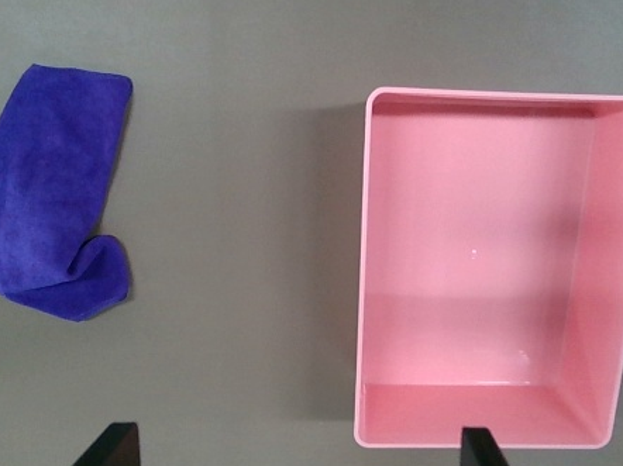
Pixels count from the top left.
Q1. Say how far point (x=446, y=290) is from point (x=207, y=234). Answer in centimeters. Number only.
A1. 25

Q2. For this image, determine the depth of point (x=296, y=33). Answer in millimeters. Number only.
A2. 509

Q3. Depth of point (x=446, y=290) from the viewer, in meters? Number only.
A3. 0.56

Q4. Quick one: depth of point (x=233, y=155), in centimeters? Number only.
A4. 54

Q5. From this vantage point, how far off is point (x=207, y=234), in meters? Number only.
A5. 0.56

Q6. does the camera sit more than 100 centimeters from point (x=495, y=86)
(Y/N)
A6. N

